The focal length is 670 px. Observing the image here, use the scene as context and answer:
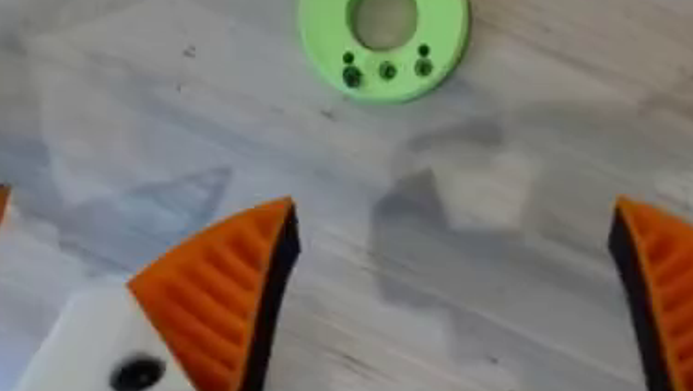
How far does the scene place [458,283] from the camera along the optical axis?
1.247 ft

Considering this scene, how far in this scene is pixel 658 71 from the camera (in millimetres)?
344

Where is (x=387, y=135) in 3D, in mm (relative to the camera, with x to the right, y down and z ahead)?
(24, -34, 379)

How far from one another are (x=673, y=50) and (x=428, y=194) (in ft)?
0.505

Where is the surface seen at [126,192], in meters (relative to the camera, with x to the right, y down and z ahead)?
(-0.127, -0.002, 0.417)

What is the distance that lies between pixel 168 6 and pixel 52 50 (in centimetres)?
7.4

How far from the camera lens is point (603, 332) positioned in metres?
0.366

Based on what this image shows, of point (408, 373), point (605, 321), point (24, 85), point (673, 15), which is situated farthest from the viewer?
point (24, 85)

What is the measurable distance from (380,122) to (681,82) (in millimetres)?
165

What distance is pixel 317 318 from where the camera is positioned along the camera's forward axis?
40.0 cm

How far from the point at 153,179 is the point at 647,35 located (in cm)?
29.0

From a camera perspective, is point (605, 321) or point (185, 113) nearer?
point (605, 321)

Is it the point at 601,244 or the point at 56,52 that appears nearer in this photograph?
the point at 601,244

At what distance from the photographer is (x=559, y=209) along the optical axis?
0.363 m

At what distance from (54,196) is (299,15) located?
18.7 centimetres

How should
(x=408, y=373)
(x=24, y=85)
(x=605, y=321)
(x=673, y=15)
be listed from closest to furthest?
(x=673, y=15), (x=605, y=321), (x=408, y=373), (x=24, y=85)

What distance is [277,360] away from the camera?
410mm

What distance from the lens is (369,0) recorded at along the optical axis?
14.56 inches

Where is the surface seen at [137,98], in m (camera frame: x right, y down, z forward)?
(-0.118, -0.056, 0.407)

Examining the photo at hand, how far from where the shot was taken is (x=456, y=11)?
0.344m

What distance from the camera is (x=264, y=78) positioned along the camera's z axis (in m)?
0.390

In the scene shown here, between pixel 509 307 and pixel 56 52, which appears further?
pixel 56 52
